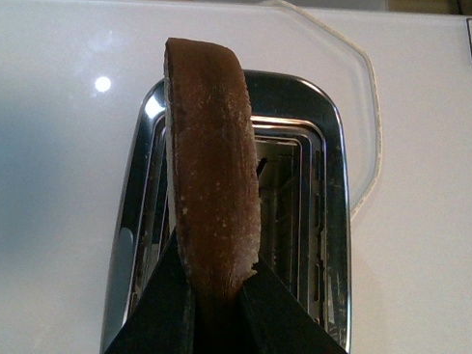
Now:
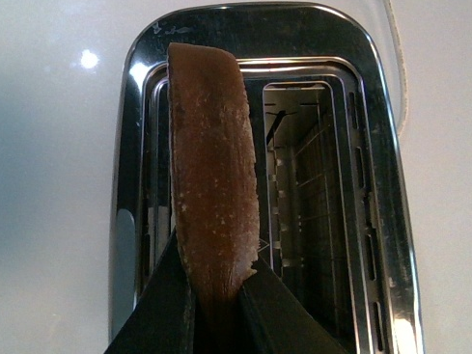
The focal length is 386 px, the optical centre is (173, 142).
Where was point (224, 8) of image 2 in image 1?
hidden
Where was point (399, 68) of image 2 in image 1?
[376, 130]
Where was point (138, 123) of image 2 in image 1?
[146, 156]
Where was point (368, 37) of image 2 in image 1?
[334, 108]
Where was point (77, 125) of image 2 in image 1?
[91, 148]
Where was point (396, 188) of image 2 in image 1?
[342, 230]
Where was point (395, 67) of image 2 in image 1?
[373, 129]
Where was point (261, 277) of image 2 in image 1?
on the gripper
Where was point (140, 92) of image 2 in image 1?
[151, 129]
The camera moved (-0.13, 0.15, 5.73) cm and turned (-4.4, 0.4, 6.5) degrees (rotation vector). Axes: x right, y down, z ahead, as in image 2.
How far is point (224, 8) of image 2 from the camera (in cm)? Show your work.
Match in image 1: hidden, so can't triangulate
Estimated depth ~ 23.3 cm
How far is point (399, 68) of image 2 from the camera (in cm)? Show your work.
Match in image 1: (376, 130)
Lens distortion: small
With the camera's turn undone = (376, 130) rotated by (4.4, -0.4, -6.5) degrees = (370, 77)
Parallax in x = 370 - 399 = -29 px
Pixels from centre = 370 - 173 = 197 px
Depth = (focal length * move right - pixels from centre * move ahead) / parallax = (386 * (-0.13) - 197 * 5.73) / (-29) = (-50.18 - 1128.81) / (-29) = -1178.99 / (-29) = 40.7 cm
